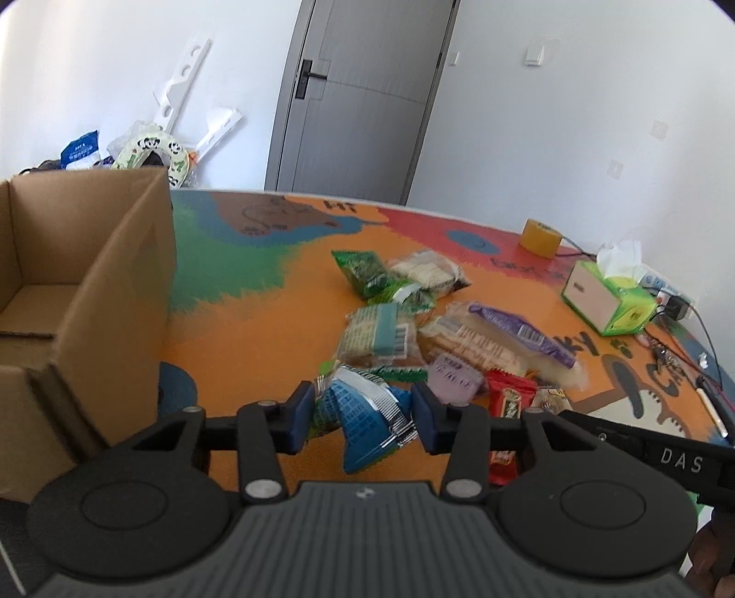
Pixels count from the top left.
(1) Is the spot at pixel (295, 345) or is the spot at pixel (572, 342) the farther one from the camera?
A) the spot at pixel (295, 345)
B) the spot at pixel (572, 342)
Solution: B
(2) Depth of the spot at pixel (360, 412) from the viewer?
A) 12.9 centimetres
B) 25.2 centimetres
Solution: A
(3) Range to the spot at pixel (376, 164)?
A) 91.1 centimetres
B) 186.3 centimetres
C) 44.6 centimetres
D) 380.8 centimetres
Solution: B
